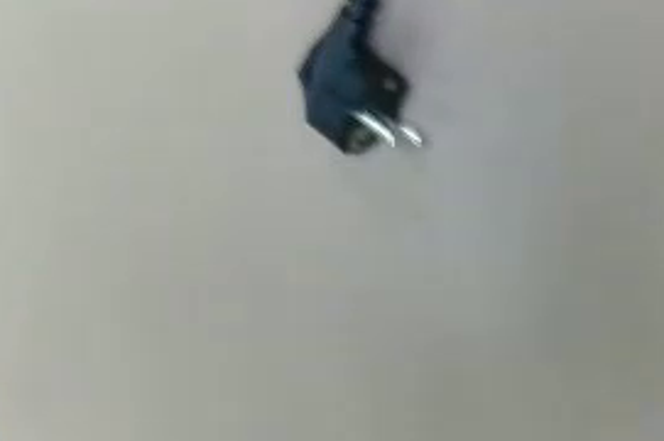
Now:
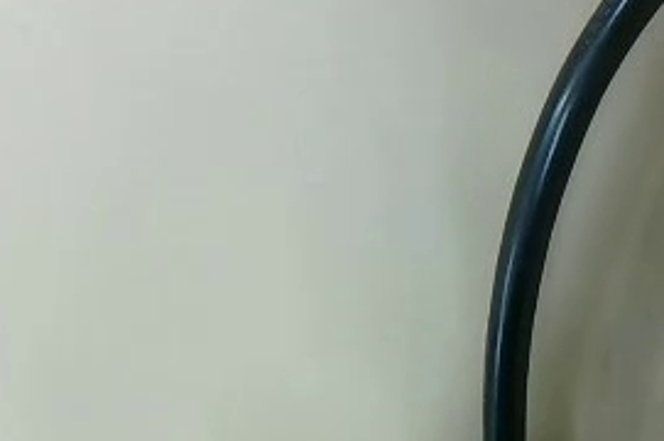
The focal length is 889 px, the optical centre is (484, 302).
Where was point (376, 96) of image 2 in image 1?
out of view
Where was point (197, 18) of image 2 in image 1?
out of view
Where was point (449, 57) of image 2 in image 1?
out of view
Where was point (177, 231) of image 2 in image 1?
out of view
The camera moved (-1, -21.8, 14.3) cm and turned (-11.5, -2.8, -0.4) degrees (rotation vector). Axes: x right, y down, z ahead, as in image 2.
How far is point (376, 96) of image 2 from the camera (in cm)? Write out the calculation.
Same point in image 1: out of view, so can't triangulate
Estimated depth ≈ 14.0 cm
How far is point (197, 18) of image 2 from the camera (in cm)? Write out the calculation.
Same point in image 1: out of view, so can't triangulate
Estimated depth ≈ 14.0 cm
